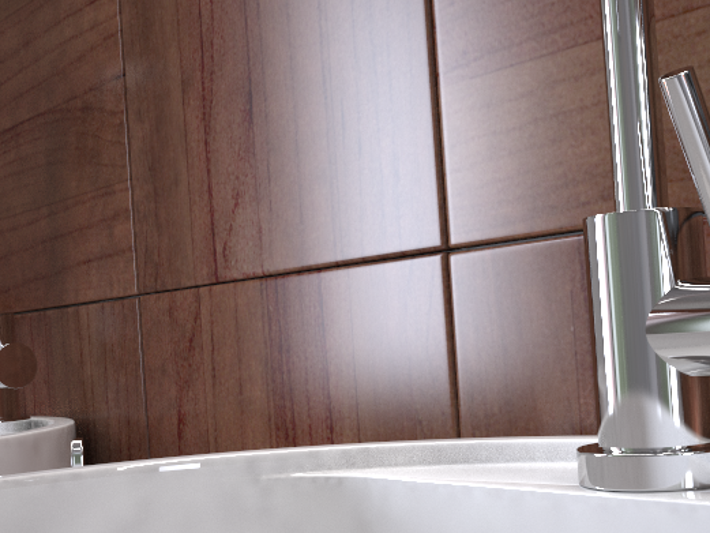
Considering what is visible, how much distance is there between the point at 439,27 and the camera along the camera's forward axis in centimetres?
59

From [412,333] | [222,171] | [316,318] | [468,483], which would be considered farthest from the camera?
[222,171]

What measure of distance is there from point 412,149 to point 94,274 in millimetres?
364

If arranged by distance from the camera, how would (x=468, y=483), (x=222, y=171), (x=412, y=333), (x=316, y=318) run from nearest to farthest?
(x=468, y=483) → (x=412, y=333) → (x=316, y=318) → (x=222, y=171)

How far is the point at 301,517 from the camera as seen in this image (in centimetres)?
52

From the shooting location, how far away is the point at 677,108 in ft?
1.24

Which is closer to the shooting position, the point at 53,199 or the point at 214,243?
the point at 214,243

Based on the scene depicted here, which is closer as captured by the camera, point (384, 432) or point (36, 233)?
point (384, 432)

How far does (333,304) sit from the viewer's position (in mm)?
658

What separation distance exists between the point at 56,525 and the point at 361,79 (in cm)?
28

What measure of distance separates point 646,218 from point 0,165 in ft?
2.40

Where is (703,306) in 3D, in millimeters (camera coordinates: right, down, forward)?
(113, 13, 396)

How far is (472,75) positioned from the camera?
57cm

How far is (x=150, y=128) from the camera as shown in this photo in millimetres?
814

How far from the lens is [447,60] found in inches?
23.0

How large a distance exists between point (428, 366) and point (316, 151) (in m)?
0.14

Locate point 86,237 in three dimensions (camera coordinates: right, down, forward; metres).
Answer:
(-0.20, -0.02, 0.89)

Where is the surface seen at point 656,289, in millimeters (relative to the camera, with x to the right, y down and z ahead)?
(102, 8, 412)

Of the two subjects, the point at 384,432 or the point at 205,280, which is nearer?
the point at 384,432

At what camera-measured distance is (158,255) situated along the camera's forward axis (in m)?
0.81

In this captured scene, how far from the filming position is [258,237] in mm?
715

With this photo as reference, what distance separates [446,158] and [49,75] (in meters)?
0.46

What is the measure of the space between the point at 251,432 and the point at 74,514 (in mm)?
236
